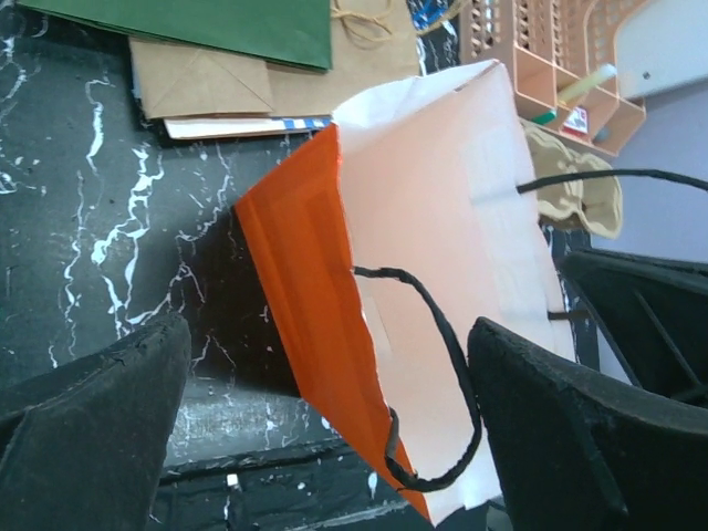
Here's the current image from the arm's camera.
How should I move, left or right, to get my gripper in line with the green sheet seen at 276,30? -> left
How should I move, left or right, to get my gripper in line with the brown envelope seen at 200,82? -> left
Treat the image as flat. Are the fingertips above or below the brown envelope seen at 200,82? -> below
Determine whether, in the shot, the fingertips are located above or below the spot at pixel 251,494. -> above
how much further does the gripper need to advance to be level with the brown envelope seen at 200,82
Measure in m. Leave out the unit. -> 0.315
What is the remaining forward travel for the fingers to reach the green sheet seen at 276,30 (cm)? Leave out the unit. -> 38.1
